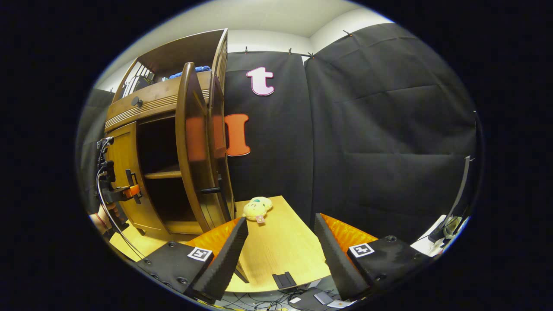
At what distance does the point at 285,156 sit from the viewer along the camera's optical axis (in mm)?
1031

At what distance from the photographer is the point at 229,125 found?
0.898 m

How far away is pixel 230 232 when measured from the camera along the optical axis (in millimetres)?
105

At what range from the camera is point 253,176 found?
1.013 meters

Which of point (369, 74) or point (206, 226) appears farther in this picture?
point (369, 74)

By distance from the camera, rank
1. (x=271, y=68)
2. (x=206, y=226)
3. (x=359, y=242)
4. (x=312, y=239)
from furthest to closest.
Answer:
(x=271, y=68), (x=312, y=239), (x=206, y=226), (x=359, y=242)

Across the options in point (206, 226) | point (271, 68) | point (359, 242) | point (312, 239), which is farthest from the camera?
point (271, 68)

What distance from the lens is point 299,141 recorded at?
3.376ft

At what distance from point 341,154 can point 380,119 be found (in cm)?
36.8

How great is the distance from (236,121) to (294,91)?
52.0cm

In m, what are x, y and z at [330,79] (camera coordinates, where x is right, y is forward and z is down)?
(0.396, 0.812, -0.664)

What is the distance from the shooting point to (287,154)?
103.2 centimetres

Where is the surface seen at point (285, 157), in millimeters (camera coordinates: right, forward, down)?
(64, 1033, -8)

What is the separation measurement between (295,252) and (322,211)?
66.0 centimetres

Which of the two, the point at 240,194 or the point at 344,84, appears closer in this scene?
the point at 344,84

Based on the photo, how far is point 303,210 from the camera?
112.8 cm

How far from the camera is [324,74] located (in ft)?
2.785

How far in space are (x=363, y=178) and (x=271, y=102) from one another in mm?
858

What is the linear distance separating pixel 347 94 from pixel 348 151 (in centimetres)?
42.7

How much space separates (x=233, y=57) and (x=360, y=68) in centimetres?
95.2

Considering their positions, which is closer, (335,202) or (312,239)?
(312,239)

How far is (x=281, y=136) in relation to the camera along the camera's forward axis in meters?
1.002

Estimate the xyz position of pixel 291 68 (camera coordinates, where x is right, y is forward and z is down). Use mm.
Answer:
(120, 930, -870)
